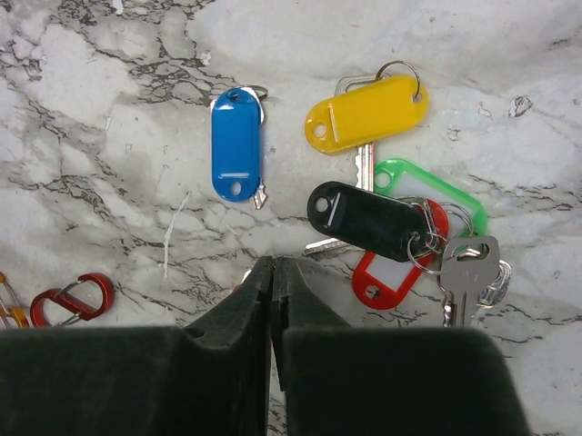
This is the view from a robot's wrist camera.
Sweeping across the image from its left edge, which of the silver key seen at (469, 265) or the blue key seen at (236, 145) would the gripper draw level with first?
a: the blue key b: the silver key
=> a
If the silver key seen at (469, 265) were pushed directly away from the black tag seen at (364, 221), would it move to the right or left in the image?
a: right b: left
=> a
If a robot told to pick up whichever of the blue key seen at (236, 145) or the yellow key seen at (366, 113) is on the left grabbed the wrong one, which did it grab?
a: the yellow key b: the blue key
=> a
